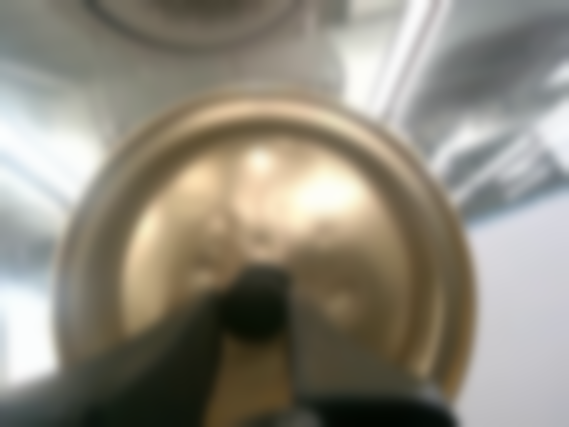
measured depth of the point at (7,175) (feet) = 6
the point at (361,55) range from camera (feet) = 6
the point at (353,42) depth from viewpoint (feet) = 7
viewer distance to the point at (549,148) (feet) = 10
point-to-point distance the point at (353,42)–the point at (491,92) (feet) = 4
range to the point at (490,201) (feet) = 14
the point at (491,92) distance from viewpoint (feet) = 8
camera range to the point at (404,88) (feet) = 6
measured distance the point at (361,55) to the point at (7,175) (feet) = 6
